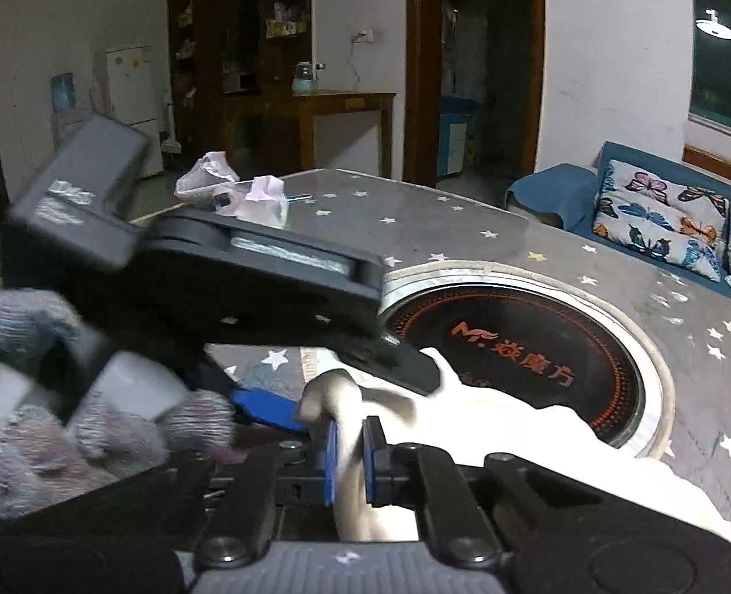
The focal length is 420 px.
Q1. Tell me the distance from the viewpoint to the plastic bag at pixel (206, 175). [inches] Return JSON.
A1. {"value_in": 22}

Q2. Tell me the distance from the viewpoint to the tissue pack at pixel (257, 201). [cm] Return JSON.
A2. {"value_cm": 48}

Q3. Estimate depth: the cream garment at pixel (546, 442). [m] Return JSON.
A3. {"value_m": 0.21}

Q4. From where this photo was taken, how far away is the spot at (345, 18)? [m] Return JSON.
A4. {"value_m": 2.40}

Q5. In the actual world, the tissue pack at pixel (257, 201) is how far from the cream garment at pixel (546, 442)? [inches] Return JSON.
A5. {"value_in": 16}

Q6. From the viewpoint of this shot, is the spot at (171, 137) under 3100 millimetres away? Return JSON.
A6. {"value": false}

